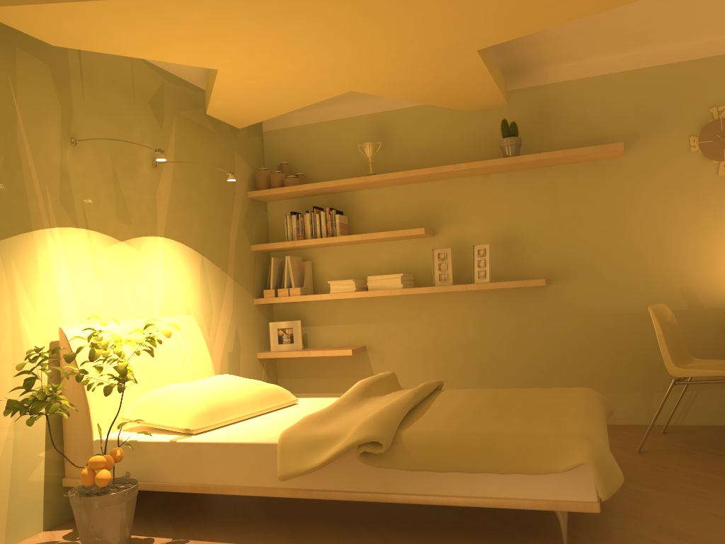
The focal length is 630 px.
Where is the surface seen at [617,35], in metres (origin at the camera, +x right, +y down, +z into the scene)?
(1.52, -1.42, 3.76)

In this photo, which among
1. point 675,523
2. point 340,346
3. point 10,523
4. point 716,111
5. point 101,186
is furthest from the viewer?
point 340,346

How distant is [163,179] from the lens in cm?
374

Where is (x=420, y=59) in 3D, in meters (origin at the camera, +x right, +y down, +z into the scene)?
(0.30, -1.11, 3.27)

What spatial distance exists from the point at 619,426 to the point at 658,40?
7.99 feet

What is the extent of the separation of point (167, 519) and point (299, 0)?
2.31m

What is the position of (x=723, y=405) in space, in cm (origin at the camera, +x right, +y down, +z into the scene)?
(224, 83, 389)

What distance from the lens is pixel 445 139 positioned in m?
4.50

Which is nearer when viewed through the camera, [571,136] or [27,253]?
[27,253]

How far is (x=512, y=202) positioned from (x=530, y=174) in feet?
0.74

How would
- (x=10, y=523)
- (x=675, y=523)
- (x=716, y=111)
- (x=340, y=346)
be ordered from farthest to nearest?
(x=340, y=346), (x=716, y=111), (x=10, y=523), (x=675, y=523)

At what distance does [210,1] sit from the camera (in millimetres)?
2507

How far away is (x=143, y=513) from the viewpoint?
9.55ft

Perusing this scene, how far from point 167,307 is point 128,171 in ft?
2.65

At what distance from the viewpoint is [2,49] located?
2.75 metres

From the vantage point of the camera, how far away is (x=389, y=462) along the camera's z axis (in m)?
2.25

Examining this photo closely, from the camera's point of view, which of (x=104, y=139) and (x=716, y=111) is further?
(x=716, y=111)

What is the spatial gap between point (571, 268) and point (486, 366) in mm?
889

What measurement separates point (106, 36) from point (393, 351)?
9.19 ft

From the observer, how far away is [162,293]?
3.66 m

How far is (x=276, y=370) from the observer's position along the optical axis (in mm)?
4911

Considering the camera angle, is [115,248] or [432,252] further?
[432,252]

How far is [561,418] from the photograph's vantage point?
240 cm
